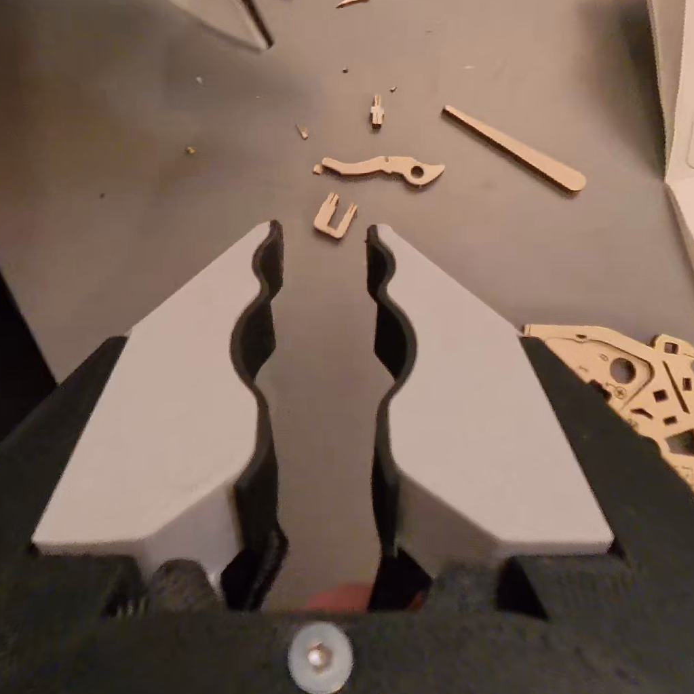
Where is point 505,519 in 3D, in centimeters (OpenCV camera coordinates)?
(1.9, 2.0, 6.9)

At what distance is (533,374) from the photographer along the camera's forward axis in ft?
0.292

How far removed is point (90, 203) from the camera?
18.2 cm

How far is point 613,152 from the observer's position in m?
0.181

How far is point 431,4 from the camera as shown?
0.185 metres

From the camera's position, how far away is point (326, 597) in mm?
174

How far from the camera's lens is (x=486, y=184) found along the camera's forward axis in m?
0.181

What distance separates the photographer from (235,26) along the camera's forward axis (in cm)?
13.6

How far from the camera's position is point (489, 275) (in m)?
0.179

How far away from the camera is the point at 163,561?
0.066 meters
